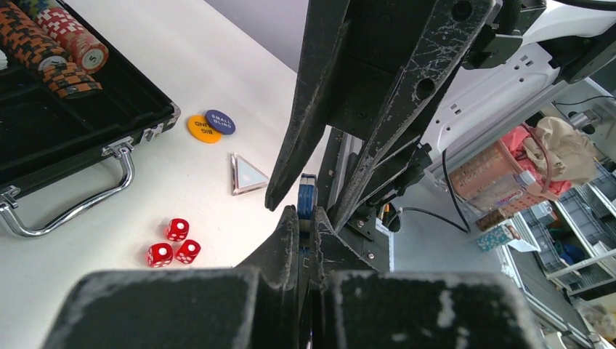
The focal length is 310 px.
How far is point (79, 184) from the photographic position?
0.291m

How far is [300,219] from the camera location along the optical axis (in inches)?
5.06

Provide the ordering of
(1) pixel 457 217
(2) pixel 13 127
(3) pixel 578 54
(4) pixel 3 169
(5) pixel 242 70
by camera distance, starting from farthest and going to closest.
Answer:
(1) pixel 457 217
(5) pixel 242 70
(3) pixel 578 54
(2) pixel 13 127
(4) pixel 3 169

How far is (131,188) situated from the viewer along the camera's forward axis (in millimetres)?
320

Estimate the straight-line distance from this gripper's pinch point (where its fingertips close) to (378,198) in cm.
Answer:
40.7

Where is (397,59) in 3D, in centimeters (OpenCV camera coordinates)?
(4.3, -5.7, 15.3)

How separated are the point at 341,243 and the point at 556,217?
487.7cm

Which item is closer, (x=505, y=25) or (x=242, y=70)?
(x=505, y=25)

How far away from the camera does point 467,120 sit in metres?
0.440

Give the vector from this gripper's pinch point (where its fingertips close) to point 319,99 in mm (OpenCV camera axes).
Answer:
(6, -54, -1)

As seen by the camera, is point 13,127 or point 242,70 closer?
point 13,127

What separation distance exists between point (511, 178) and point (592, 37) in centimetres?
47.2

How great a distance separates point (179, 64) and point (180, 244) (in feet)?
1.015

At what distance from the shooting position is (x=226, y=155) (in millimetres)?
429

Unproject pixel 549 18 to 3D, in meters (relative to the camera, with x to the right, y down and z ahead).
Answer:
(0.222, -0.146, 0.286)

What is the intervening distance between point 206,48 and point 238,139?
216 mm

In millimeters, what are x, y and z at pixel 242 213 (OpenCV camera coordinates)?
(-83, 47, 389)

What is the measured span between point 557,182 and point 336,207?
95.6 centimetres

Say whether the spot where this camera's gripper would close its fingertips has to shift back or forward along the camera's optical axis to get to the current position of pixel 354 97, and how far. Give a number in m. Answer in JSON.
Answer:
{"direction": "forward", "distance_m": 0.029}

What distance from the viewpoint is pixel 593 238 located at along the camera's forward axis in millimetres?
3649

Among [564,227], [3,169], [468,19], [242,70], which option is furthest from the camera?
[564,227]

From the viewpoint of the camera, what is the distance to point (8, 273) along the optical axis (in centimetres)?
22.6

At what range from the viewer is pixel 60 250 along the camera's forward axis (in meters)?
0.252

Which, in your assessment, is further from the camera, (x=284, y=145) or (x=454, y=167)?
(x=454, y=167)

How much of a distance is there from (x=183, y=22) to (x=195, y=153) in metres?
0.312

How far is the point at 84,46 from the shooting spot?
33.7 centimetres

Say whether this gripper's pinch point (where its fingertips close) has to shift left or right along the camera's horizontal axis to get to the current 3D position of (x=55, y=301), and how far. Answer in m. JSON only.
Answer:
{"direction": "left", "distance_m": 0.189}
